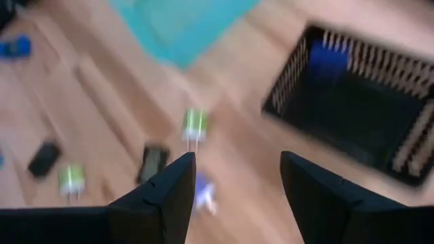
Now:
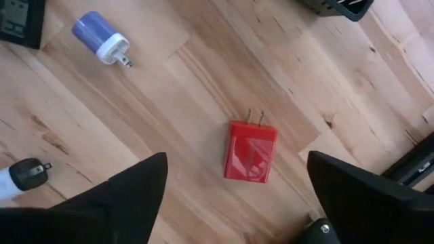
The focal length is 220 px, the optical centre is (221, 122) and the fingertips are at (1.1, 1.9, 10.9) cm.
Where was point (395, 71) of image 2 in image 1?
out of view
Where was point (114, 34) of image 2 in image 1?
[207, 183]
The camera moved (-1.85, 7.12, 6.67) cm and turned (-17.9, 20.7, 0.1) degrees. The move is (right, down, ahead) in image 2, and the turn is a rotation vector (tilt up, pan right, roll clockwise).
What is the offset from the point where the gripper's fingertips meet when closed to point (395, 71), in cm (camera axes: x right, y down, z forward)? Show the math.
Match in image 1: out of view, so can't triangulate
Depth ≈ 23.6 cm
Right of the camera ≈ 18.9 cm
Down from the camera ≈ -5.5 cm
Offset = (right, down, depth) − fingertips = (18.9, -5.5, 23.6) − (1.1, 1.9, 10.9) = (17.8, -7.4, 12.7) cm
Between the fingers? no
